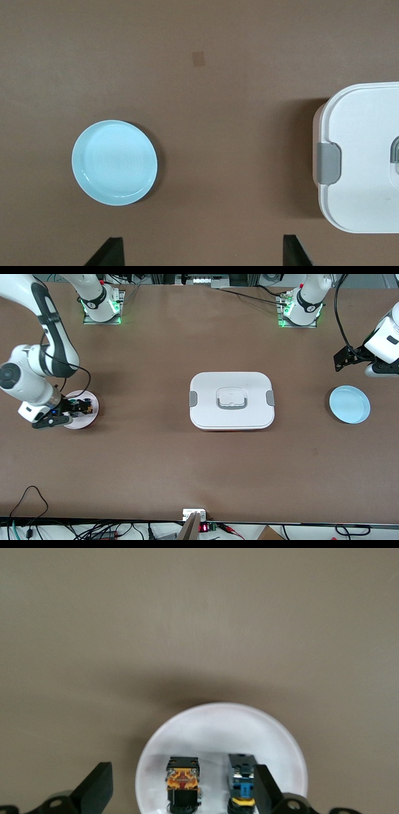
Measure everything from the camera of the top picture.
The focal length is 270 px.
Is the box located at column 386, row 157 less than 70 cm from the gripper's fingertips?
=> Yes
